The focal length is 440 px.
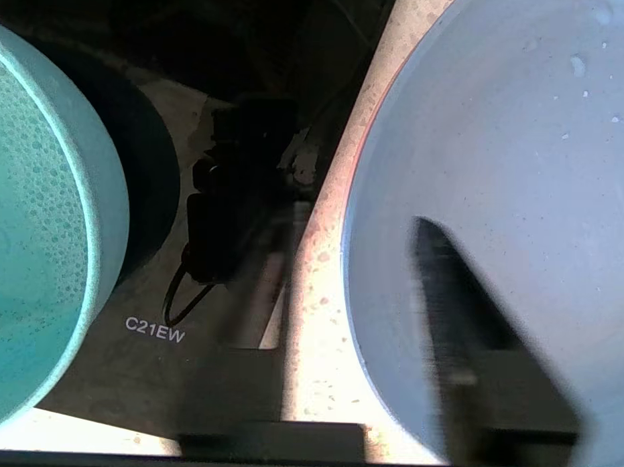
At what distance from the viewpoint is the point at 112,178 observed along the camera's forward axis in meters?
0.12

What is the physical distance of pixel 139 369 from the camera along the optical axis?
16.3 cm

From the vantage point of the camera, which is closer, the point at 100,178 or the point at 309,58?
the point at 100,178

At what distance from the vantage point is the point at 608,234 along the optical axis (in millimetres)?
177

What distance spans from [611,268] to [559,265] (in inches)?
1.05

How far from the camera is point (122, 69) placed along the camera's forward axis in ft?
0.48

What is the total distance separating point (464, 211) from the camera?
158 mm

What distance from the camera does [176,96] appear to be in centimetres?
14.9

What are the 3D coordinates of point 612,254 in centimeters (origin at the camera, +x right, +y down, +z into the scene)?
(12.7, 0.9, 18.0)

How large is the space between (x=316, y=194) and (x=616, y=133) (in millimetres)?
116

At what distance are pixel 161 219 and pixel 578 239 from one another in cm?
16.3

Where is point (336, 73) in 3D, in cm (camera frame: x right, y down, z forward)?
(0.9, -5.7, 15.7)

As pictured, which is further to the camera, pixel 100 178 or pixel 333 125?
pixel 333 125

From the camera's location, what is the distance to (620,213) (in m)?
0.18

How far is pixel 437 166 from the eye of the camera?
149mm

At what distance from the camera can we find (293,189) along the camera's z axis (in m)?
0.16

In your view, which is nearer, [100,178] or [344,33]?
[100,178]

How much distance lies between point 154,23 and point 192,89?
23 mm

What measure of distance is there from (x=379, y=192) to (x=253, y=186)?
4.6cm

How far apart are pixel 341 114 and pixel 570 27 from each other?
0.08 metres

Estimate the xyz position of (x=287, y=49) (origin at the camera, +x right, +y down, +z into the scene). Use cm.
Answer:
(-0.8, -6.4, 15.2)
